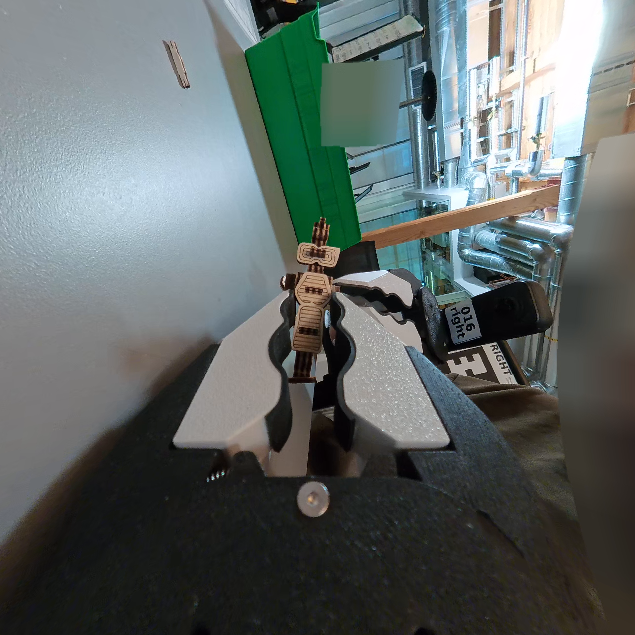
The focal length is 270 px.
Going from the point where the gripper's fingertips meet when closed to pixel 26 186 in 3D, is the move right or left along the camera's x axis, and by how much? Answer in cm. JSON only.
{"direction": "left", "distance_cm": 7.4}

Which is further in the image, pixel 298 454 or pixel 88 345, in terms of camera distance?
pixel 298 454

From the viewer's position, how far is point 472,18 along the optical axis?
10.991 feet

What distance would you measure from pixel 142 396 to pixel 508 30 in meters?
5.324

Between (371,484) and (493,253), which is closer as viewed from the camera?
(371,484)

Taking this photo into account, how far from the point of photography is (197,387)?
78 mm

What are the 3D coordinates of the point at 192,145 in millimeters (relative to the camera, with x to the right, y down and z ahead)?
(-74, -102, 157)

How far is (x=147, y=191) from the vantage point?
112 millimetres

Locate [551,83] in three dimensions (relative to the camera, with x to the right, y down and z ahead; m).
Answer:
(2.517, -2.510, 2.862)

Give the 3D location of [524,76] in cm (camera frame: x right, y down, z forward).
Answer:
(221.8, -258.3, 285.7)

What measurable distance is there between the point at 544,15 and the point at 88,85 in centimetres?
491.8

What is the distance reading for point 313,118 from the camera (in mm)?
360

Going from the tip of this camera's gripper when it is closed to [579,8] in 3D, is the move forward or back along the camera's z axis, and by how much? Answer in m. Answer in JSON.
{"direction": "forward", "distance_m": 1.629}

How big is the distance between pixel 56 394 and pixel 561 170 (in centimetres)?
347.6

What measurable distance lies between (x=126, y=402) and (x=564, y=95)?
10.498ft

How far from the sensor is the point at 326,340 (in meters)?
0.217

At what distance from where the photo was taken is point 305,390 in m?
0.292

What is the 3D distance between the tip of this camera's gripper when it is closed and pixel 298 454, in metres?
0.151

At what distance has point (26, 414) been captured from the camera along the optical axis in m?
0.059

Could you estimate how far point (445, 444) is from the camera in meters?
0.064

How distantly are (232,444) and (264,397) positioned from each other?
0.048 feet

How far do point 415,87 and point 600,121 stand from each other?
425.2 cm

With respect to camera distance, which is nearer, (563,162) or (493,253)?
(563,162)

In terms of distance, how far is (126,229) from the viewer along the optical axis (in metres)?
0.097

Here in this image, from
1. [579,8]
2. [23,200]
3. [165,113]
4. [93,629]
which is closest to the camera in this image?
[93,629]

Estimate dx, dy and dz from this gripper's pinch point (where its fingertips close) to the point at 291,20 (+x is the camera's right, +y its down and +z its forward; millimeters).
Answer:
(-251, -2819, 2390)

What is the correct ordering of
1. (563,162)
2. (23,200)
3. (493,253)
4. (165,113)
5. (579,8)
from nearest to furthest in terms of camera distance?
1. (23,200)
2. (165,113)
3. (579,8)
4. (563,162)
5. (493,253)
